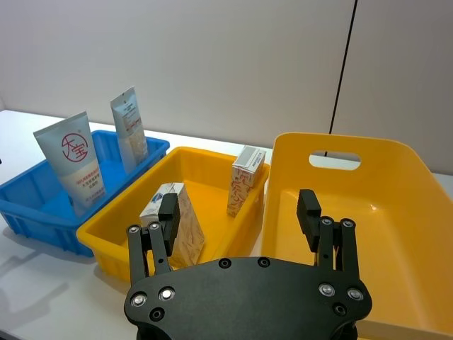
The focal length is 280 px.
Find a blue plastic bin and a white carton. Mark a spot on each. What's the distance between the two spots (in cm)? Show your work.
Blue plastic bin: at (32, 219), depth ≈ 35.5 cm
White carton: at (248, 166), depth ≈ 38.8 cm
Gap in the image plane ≈ 28.8 cm
Depth gap = 38.8 - 35.5 = 3.3 cm
Distance = √(gap in the image plane² + depth gap²) = √(28.8² + 3.3²) = 29.0 cm
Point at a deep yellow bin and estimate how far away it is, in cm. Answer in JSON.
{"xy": [203, 170], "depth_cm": 50.5}
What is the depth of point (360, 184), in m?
0.466
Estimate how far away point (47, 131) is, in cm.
31.6
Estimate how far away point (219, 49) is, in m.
0.571
